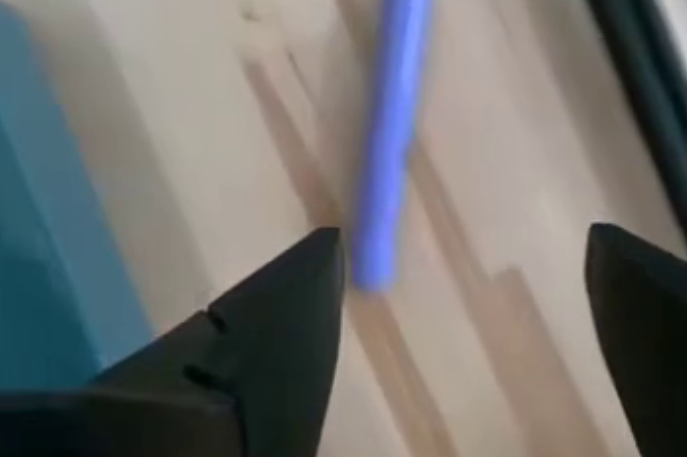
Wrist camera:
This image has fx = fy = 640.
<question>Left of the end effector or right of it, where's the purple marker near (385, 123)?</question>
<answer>Left</answer>
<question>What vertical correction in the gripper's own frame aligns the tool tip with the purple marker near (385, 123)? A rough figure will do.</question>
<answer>Down: 2 cm</answer>
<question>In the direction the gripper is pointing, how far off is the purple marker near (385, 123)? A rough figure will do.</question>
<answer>About 13 cm</answer>
